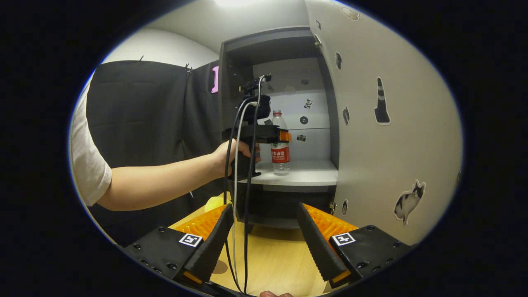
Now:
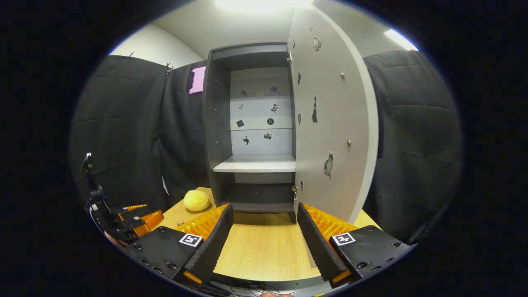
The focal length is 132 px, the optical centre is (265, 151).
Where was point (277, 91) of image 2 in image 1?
[309, 85]
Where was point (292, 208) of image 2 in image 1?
hidden
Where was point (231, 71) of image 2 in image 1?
[253, 66]
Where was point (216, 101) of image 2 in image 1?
[236, 97]
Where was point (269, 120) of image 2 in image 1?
[302, 119]
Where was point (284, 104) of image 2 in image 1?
[319, 100]
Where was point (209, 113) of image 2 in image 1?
[228, 111]
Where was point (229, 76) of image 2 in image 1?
[251, 70]
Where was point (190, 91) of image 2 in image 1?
[213, 91]
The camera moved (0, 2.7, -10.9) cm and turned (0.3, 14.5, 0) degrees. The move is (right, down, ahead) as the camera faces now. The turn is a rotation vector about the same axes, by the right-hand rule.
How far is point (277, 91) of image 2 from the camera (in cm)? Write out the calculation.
In image 1: (309, 85)
Lens distortion: too large to triangulate
Depth ≈ 70.7 cm
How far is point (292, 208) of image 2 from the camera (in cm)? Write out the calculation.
In image 1: hidden, so can't triangulate
Depth ≈ 50.3 cm
